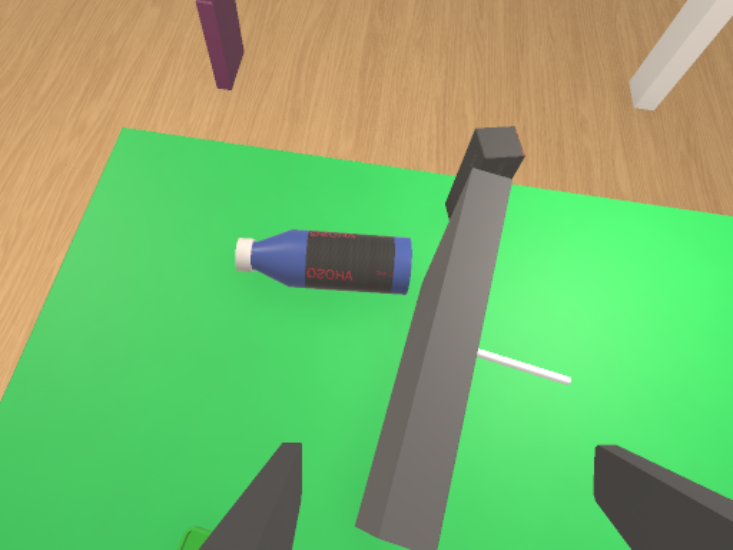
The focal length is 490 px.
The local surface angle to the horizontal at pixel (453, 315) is 0 degrees.
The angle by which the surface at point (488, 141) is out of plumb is 89 degrees.
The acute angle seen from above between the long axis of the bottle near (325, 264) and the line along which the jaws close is 2 degrees.
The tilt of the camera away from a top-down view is 26 degrees.
